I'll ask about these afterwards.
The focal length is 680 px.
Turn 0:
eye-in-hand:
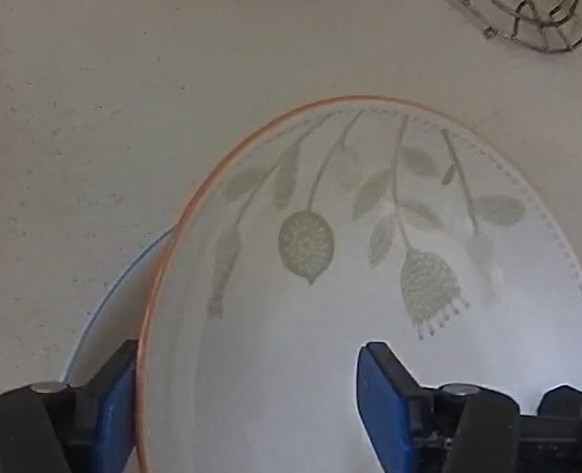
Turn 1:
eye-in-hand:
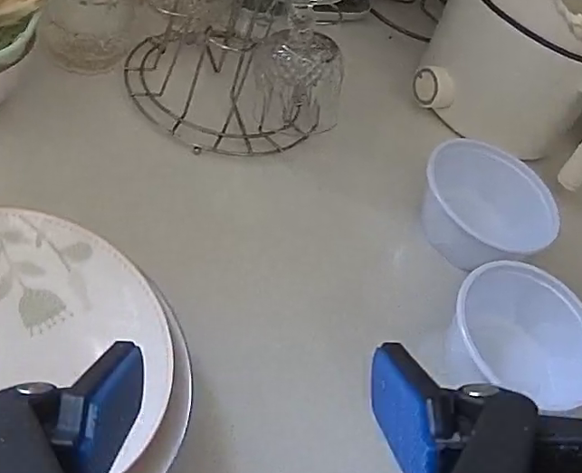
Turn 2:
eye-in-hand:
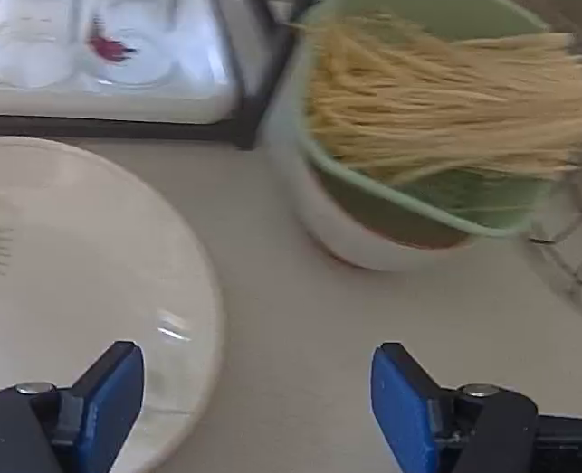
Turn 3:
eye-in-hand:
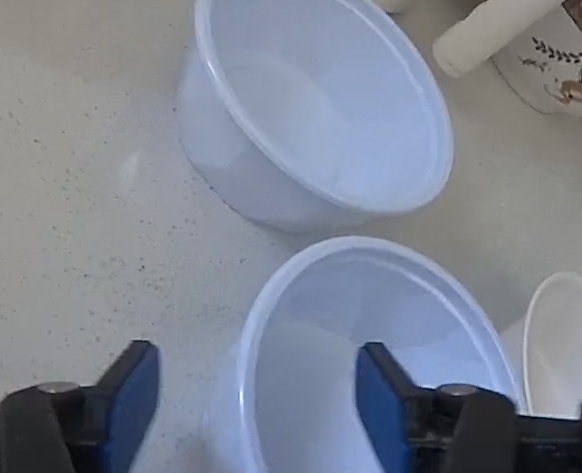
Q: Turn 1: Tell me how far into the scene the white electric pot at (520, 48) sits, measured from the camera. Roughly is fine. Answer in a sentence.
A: The picture puts the white electric pot at (520, 48) at a depth of 54 centimetres.
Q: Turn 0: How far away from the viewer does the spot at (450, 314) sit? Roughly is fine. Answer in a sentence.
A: The picture puts the spot at (450, 314) at a depth of 23 centimetres.
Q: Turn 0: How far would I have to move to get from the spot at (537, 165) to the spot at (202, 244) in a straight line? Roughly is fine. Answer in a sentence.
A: The straight-line distance between the spot at (537, 165) and the spot at (202, 244) is 22 centimetres.
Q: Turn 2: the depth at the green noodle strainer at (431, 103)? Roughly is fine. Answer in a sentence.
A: In camera coordinates, the green noodle strainer at (431, 103) has a depth of 32 centimetres.
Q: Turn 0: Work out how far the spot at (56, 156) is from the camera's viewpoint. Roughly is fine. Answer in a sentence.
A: The range from the camera to the spot at (56, 156) is 22 centimetres.
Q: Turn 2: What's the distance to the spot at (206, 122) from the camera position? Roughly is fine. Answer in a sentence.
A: The depth of the spot at (206, 122) is 40 centimetres.
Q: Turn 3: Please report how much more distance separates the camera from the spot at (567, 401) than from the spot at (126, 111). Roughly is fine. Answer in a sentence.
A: Along the depth axis, the spot at (567, 401) lies beyond the spot at (126, 111) by 7 centimetres.
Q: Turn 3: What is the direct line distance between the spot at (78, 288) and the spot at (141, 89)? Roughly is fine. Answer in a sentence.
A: The straight-line distance between the spot at (78, 288) and the spot at (141, 89) is 9 centimetres.
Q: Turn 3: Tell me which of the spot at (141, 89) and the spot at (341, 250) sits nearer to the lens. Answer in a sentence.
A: Comparing how far the spot at (141, 89) and the spot at (341, 250) are from the camera, the nearer is the spot at (341, 250).
